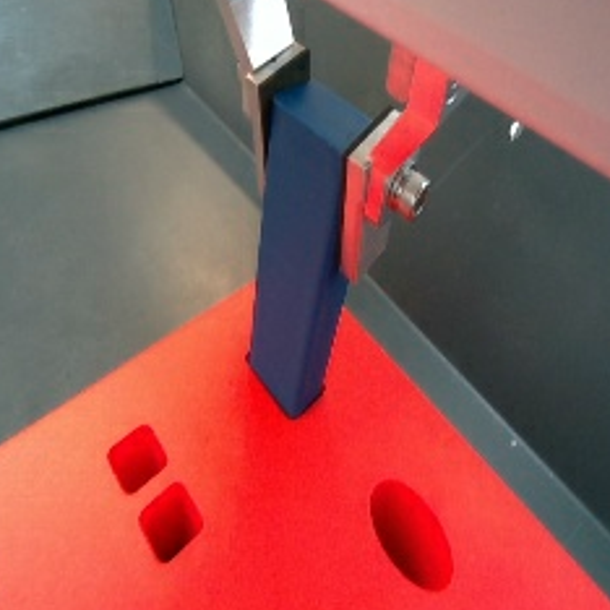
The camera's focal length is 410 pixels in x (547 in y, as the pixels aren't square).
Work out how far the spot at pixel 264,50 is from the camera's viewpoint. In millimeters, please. I'd estimate 125 mm.
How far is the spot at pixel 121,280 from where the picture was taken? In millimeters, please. 272 mm.
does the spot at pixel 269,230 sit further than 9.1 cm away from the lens Yes.
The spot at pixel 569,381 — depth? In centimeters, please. Somewhere near 24 cm.
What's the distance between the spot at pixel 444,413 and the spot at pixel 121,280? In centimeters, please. They're about 22 cm apart.
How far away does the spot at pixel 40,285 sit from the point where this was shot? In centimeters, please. Somewhere near 26 cm.
